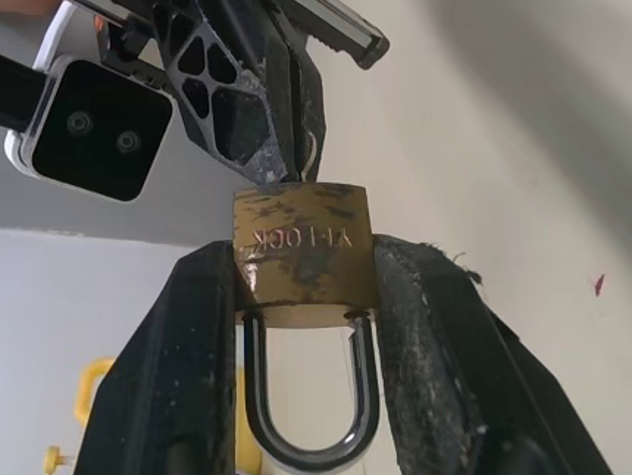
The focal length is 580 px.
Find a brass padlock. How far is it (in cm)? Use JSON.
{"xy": [304, 246], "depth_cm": 9.5}
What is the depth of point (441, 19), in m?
0.323
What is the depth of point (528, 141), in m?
0.231
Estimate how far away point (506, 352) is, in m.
0.066
